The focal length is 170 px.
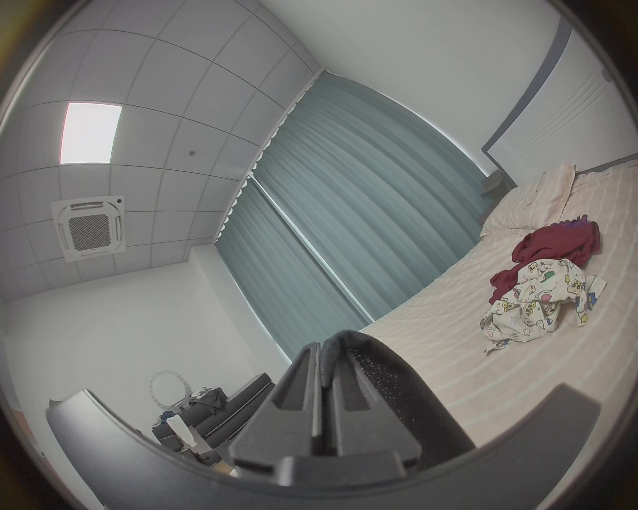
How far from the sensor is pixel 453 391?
0.314 metres

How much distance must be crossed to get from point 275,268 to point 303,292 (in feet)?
1.708

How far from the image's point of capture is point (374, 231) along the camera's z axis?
163.6cm

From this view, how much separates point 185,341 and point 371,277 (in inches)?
103.83

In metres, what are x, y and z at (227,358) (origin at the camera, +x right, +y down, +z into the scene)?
(-1.334, 1.499, 2.109)

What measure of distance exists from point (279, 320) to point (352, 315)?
1.155m

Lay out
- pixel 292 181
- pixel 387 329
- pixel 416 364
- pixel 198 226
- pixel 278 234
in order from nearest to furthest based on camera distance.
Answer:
pixel 416 364 → pixel 387 329 → pixel 292 181 → pixel 278 234 → pixel 198 226

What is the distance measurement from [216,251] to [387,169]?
3.066m

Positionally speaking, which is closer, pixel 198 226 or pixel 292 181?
pixel 292 181

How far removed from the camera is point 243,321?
2.445 meters

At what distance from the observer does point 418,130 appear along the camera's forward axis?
1.278 m

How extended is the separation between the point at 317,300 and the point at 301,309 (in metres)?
0.296

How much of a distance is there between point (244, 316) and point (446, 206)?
296.1 cm

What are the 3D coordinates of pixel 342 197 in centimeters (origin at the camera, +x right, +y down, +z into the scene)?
(24.5, -60.6, 173.7)

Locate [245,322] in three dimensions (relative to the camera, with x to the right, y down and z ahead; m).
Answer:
(-1.144, 1.042, 2.449)

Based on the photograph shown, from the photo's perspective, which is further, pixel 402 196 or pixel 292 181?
pixel 292 181

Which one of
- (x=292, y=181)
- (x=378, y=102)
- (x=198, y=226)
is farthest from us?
(x=198, y=226)

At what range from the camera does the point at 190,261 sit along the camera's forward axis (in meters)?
2.699

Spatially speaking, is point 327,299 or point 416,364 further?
point 327,299

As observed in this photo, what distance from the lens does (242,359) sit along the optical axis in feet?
7.303

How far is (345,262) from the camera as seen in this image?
1.831 m

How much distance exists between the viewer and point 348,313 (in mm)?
1881

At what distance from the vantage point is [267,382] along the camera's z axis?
6.598 ft
